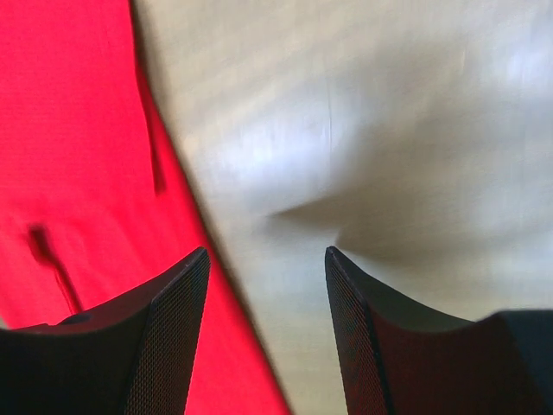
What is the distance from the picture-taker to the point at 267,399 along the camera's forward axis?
195 millimetres

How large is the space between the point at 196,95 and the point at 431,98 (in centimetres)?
10.6

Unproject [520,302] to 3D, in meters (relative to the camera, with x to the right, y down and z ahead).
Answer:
(0.095, 0.037, 0.132)

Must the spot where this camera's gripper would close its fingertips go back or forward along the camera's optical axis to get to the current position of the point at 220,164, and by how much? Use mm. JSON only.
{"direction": "forward", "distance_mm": 22}

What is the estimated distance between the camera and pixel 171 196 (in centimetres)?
17.9

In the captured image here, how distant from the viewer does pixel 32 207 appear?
225 millimetres

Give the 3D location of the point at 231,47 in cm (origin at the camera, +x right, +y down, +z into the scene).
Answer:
(-2.1, -7.3, 15.1)

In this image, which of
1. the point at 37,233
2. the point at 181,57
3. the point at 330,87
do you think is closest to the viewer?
the point at 330,87

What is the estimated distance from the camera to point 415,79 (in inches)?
4.94

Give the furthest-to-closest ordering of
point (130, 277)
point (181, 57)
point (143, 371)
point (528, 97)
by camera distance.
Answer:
point (130, 277), point (181, 57), point (528, 97), point (143, 371)

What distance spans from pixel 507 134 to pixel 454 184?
2.4cm

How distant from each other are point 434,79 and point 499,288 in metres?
0.086

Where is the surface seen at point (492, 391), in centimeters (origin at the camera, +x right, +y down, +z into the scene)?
(2.4, 2.1, 3.8)

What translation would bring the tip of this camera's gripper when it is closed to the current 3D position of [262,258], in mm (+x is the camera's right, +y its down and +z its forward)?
(-3, 6, 28)

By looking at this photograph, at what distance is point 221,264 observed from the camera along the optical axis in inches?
7.43

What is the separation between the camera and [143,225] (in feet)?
0.630

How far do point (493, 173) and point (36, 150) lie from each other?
0.243 meters

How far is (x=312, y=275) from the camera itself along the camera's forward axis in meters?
0.167

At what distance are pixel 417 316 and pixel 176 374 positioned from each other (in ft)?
0.240

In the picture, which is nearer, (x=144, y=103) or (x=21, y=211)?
(x=144, y=103)

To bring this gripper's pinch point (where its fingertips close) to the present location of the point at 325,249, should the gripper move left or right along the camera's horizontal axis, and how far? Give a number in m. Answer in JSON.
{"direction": "right", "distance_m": 0.028}

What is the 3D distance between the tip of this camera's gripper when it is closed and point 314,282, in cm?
3.5

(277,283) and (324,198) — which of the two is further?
(277,283)

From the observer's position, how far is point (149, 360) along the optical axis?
3.24 inches

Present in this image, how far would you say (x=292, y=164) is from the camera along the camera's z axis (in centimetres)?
15.5

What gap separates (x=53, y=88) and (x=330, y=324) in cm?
19.7
